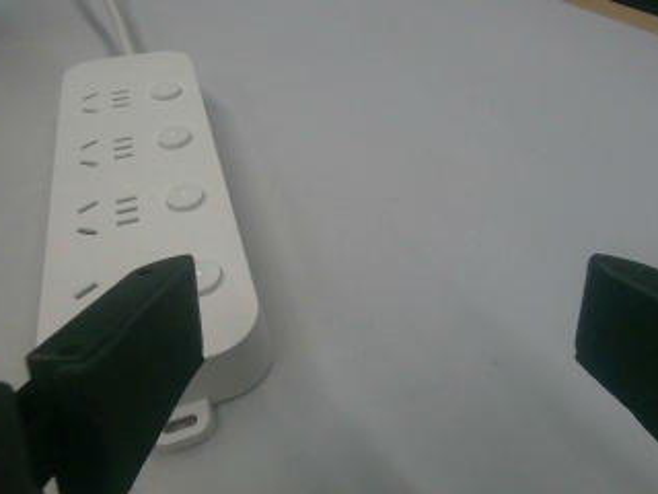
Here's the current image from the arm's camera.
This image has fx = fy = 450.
Give me the depth of point (x=636, y=46). Give it in inches. Digits only.
Answer:
14
Need depth of point (x=465, y=420) from the camera. Give it in inches. Digits only.
Answer:
6
i need the depth for point (x=173, y=186)
Give it in inches. Digits only.
Answer:
7
Does point (x=634, y=112) appear closer to the camera than point (x=235, y=367) in this picture? Yes or no?
Answer:
no
Which of the two, point (x=126, y=332) or point (x=266, y=66), is further from the camera?
Answer:
point (x=266, y=66)
Tell me the distance between point (x=636, y=46) and point (x=266, y=66). Give it in inches. Digits only.
Answer:
11
